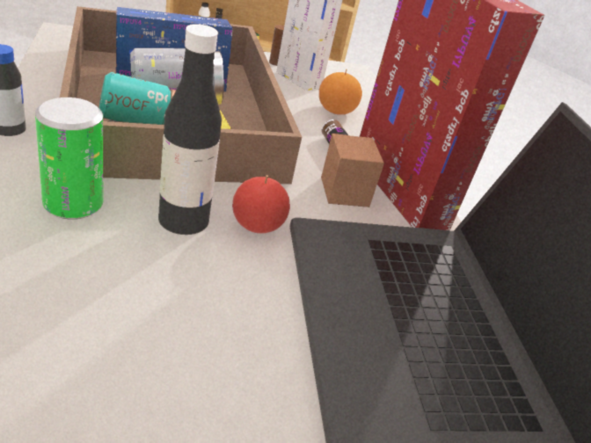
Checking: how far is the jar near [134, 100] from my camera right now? 74.4 centimetres
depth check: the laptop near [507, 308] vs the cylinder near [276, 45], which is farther the cylinder
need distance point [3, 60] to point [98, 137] 20.6 centimetres
